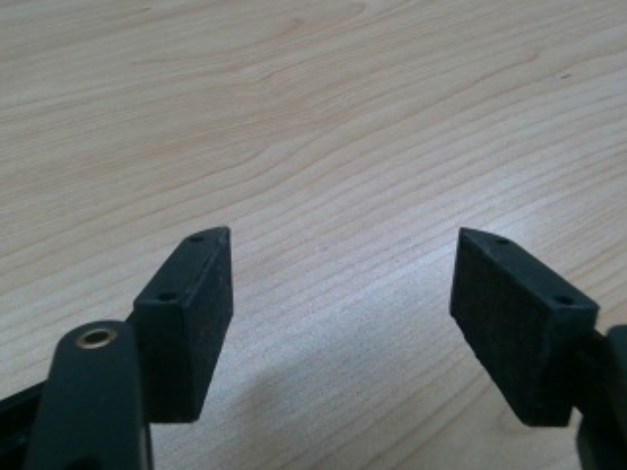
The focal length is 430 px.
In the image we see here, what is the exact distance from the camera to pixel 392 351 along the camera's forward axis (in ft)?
0.417

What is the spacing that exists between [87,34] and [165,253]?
0.558ft

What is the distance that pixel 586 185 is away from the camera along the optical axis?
16.9 centimetres

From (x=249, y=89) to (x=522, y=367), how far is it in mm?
175

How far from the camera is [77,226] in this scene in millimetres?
154

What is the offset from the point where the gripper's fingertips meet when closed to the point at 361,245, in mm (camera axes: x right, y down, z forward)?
(10, -4, 37)

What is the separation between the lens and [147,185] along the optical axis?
16.7 centimetres

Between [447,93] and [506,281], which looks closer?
[506,281]

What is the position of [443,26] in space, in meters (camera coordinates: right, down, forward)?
(0.074, -0.119, 0.243)

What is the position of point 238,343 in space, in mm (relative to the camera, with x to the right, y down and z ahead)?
(-23, 33, 128)

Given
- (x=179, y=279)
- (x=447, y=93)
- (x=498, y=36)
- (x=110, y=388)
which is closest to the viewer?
(x=110, y=388)

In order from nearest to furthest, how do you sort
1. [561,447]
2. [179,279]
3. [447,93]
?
[179,279] < [561,447] < [447,93]

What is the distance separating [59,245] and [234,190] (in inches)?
2.58

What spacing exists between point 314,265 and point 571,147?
0.124 m

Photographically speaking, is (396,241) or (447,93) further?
(447,93)

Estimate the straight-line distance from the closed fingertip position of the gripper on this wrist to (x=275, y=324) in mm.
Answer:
33

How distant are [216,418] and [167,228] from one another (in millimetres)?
71

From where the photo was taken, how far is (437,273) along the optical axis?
14.4 centimetres

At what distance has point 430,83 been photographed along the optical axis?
0.687 feet

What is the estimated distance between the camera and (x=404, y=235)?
15.3 cm

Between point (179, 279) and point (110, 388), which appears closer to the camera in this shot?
point (110, 388)

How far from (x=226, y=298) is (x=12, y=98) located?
18.1 cm

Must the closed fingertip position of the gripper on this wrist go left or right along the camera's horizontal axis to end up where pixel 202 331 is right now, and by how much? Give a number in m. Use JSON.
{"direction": "left", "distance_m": 0.027}

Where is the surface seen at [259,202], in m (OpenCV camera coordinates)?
(-0.021, -0.012, 0.162)

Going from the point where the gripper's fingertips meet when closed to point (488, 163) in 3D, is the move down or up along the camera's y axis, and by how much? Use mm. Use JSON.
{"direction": "up", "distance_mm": 37}

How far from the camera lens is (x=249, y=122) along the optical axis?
7.50 inches

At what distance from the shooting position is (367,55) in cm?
22.4
